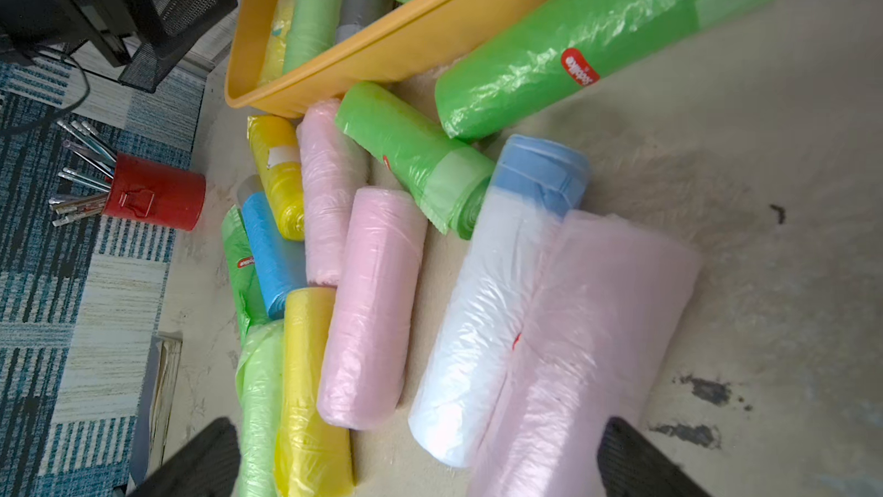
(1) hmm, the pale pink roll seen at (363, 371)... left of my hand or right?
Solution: left
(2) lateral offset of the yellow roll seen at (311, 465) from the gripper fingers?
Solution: Around 7.0 cm to the left.
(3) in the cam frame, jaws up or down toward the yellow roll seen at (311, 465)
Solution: Camera frame says down.
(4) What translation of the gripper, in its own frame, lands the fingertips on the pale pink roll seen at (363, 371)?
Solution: Move 3.3 cm to the left, 8.1 cm down and 10.0 cm forward.
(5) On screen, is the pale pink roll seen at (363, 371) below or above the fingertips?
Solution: The pale pink roll seen at (363, 371) appears above the fingertips in the frame.
